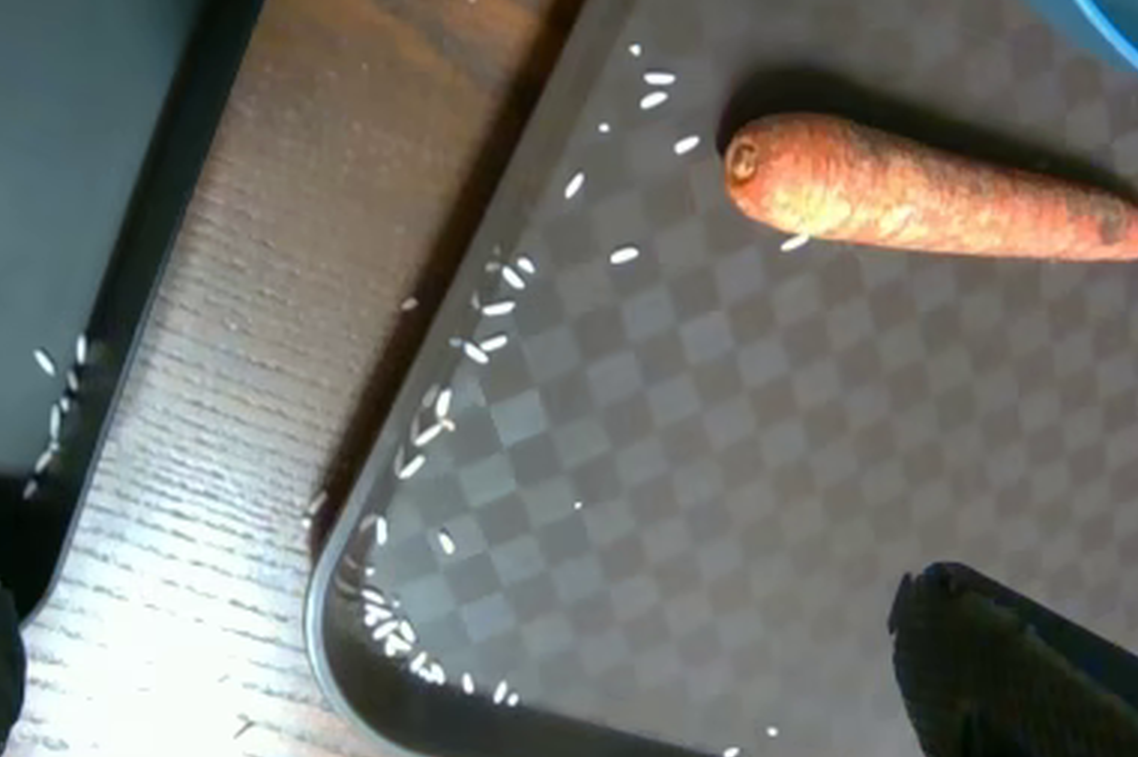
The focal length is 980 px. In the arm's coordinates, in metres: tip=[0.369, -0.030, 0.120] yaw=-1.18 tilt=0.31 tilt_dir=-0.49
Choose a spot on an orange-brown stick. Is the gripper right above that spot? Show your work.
Orange-brown stick: at (825, 181)
Where the gripper would land: (307, 281)
Gap right in the picture: about 0.106 m
Gap up in the picture: about 0.026 m
Picture right, in the arm's axes = (cos(yaw), sin(yaw)) = (cos(-1.18), sin(-1.18)) = (0.381, -0.925)
Picture up, in the arm's axes = (-sin(yaw), cos(yaw)) = (0.925, 0.381)
Move = gap right * picture right + gap up * picture up = 0.106 * (0.381, -0.925) + 0.026 * (0.925, 0.381) = (0.064, -0.088) m
Goal = tip + move = (0.369, -0.030) + (0.064, -0.088) = (0.433, -0.118) m
Distance to move = sqrt(0.064^2 + (-0.088)^2) = 0.109 m
Lined up (within 0.02 m)? 0.109 >= 0.02, so no
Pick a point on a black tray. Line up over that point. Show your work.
Black tray: at (765, 423)
Where the gripper would land: (307, 281)
Gap right in the picture: about 0.116 m
Gap up in the picture: about -0.042 m
Picture right, in the arm's axes = (cos(yaw), sin(yaw)) = (cos(-1.18), sin(-1.18)) = (0.381, -0.925)
Picture up, in the arm's axes = (-sin(yaw), cos(yaw)) = (0.925, 0.381)
Move = gap right * picture right + gap up * picture up = 0.116 * (0.381, -0.925) + (-0.042) * (0.925, 0.381) = (0.005, -0.123) m
Goal = tip + move = (0.369, -0.030) + (0.005, -0.123) = (0.374, -0.153) m
Distance to move = sqrt(0.005^2 + (-0.123)^2) = 0.123 m
Lined up before the move (within 0.02 m)? 0.123 >= 0.02, so no
